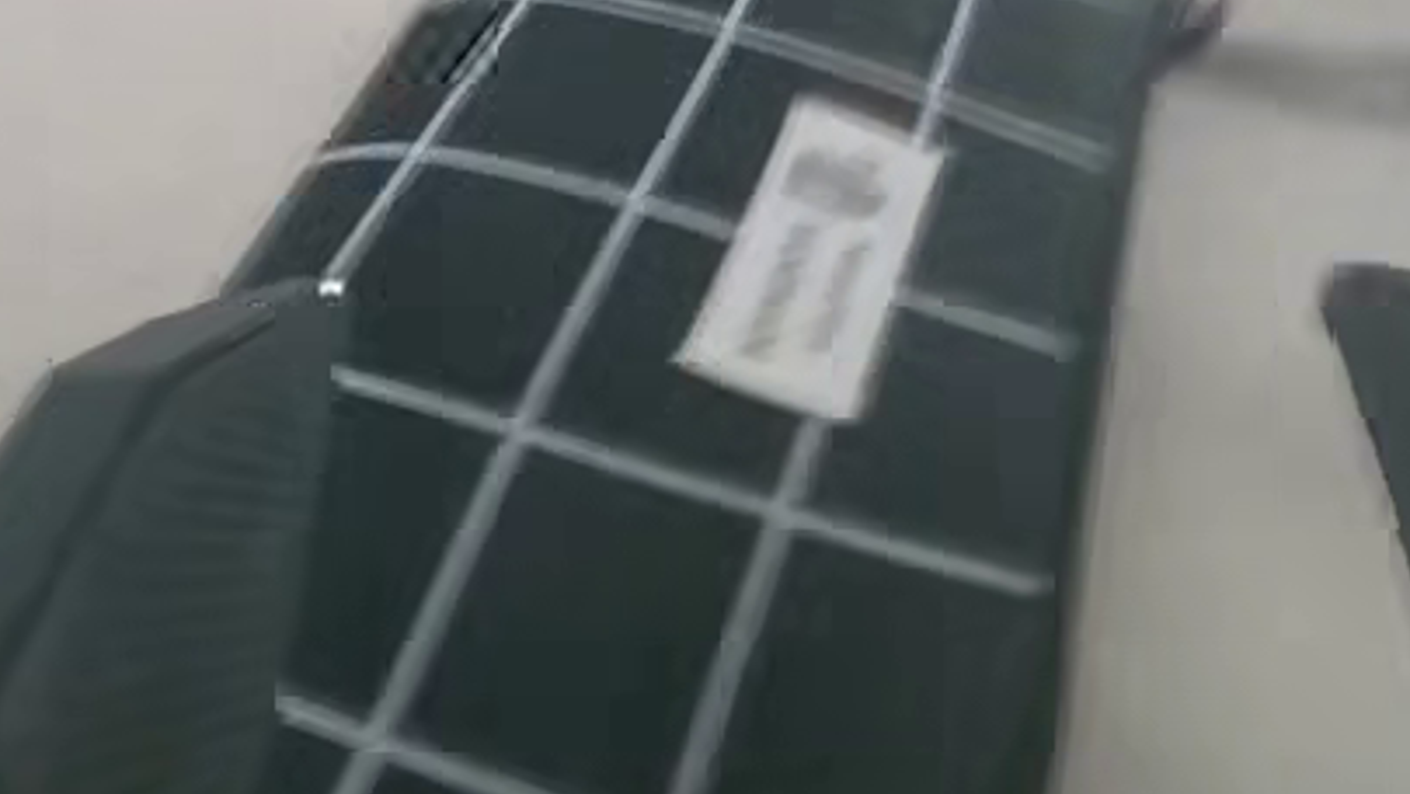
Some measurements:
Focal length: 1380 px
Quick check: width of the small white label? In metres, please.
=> Approx. 0.024 m
